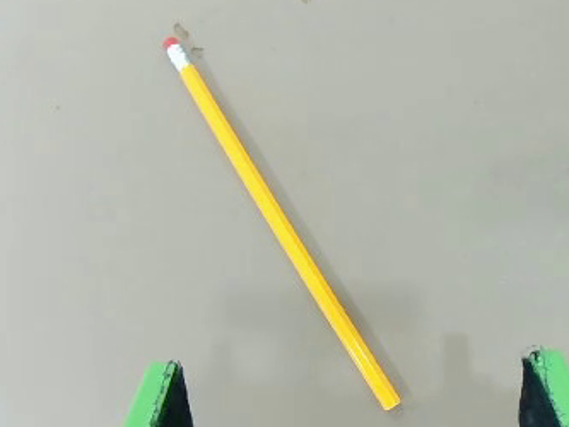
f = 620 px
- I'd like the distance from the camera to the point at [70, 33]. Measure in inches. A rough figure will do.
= 11
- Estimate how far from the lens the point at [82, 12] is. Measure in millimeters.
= 289
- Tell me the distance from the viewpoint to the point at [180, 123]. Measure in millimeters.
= 271
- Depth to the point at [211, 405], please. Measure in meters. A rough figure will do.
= 0.26
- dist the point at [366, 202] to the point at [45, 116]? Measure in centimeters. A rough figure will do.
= 16
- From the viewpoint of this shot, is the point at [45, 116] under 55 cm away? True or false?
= true
